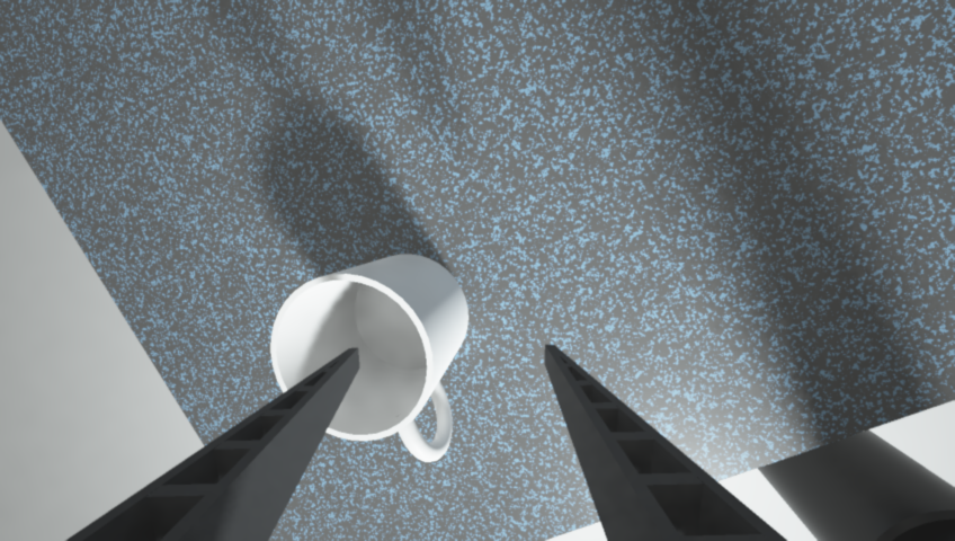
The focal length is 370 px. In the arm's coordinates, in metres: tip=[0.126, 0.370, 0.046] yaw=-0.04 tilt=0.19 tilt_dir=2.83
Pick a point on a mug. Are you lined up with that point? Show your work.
Mug: pixel (380, 345)
Going straight down, the gripper lands at: (485, 303)
Offset right in the image ≈ -0.078 m
Offset up in the image ≈ -0.033 m
Image right, in the arm's axes = (cos(yaw), sin(yaw)) = (cos(-0.04), sin(-0.04)) = (0.999, -0.040)
Image up, in the arm's axes = (-sin(yaw), cos(yaw)) = (0.040, 0.999)
Move = offset right × image right + offset up × image up = -0.078 × (0.999, -0.040) + (-0.033) × (0.040, 0.999) = (-0.079, -0.030) m
Target = tip + move = (0.126, 0.370) + (-0.079, -0.030) = (0.047, 0.340) m
Length of the move = √((-0.079)² + (-0.030)²) = 0.085 m
Lined up (within 0.02 m)? 0.085 ≥ 0.02, so no
